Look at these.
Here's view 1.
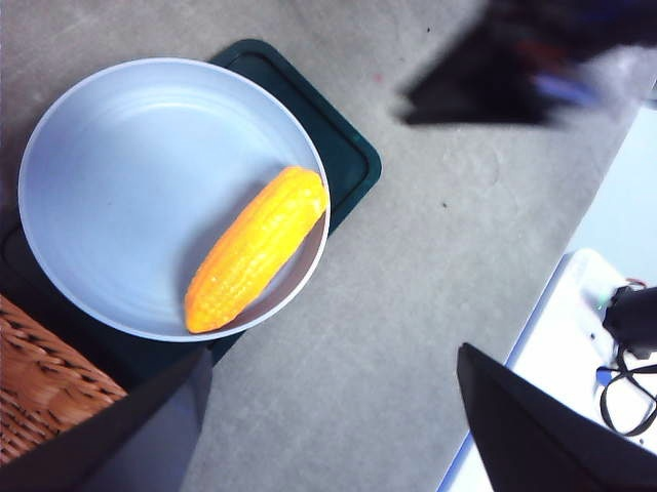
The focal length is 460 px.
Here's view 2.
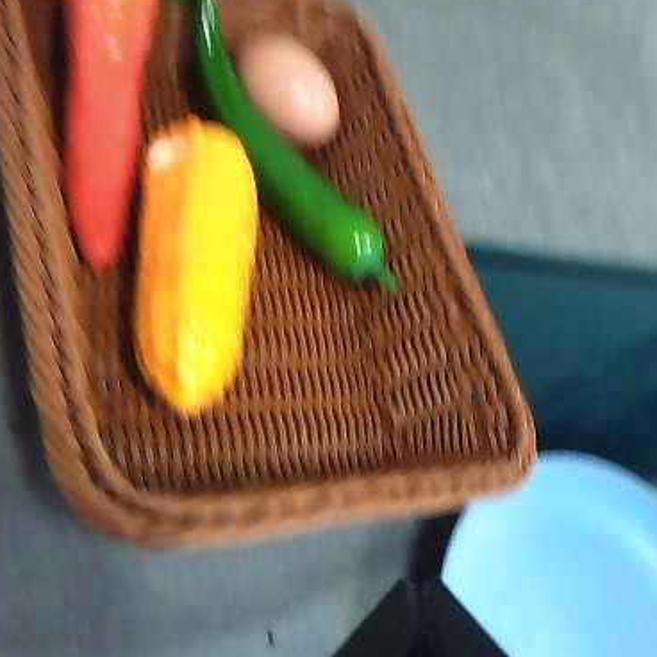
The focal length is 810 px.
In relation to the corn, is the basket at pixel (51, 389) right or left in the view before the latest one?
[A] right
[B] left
[B] left
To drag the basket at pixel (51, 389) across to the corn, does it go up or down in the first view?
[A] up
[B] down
[A] up
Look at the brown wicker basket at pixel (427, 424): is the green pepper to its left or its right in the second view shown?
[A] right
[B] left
[B] left
